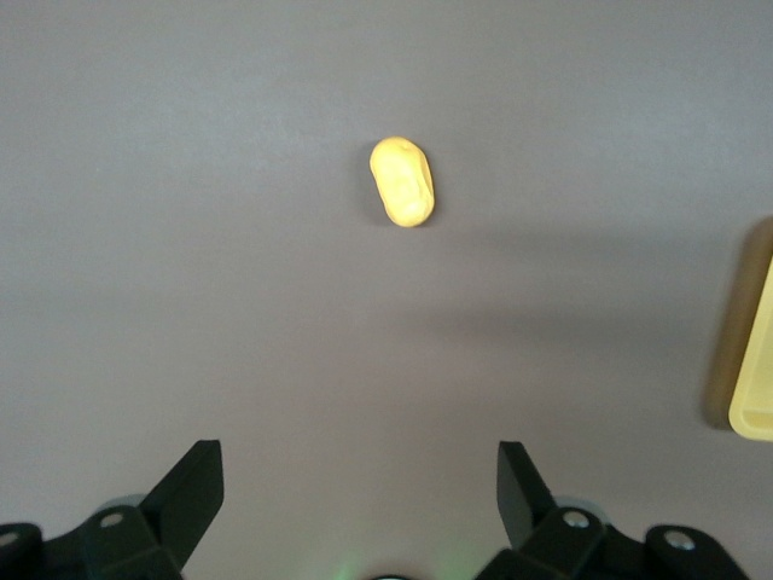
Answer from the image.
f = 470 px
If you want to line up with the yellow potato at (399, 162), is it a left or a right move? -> Right
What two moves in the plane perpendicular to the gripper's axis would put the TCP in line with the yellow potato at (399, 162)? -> Right 1.8 centimetres, then up 16.3 centimetres
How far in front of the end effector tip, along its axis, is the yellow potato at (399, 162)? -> 29.5 centimetres
